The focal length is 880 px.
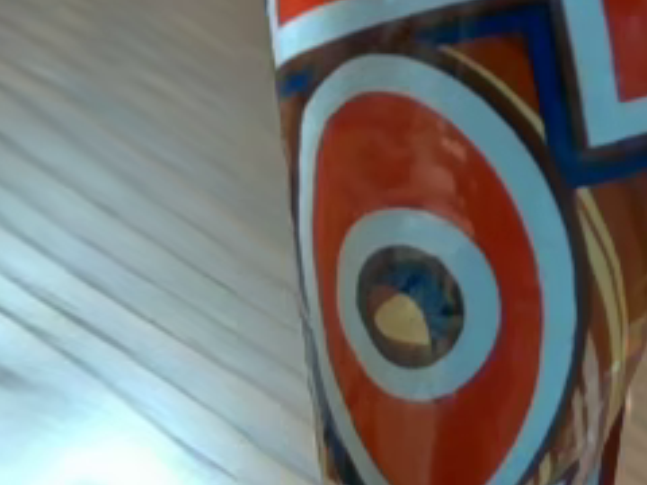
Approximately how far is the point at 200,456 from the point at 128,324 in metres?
0.033

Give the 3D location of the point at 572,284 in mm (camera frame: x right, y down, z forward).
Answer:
(19, 3, 64)

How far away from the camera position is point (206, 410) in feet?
0.616

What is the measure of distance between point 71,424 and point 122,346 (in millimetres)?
20

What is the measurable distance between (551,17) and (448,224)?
1.6 centimetres

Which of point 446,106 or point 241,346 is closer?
point 446,106

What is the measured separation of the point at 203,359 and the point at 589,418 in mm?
126

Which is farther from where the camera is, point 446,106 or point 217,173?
point 217,173

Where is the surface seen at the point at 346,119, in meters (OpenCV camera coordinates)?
(0.002, -0.009, 0.065)

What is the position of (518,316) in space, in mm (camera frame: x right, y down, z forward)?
(14, 5, 63)

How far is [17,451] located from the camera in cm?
18.7

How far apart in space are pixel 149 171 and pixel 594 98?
0.127 meters

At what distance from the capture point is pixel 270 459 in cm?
19.1

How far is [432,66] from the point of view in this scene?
0.061 m

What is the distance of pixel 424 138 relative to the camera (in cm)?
6.2

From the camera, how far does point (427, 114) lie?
62 millimetres

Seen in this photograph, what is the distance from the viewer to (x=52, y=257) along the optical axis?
0.179 m

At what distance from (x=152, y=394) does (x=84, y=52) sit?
70mm

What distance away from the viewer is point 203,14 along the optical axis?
171 mm

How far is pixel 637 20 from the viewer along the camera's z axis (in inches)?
2.39
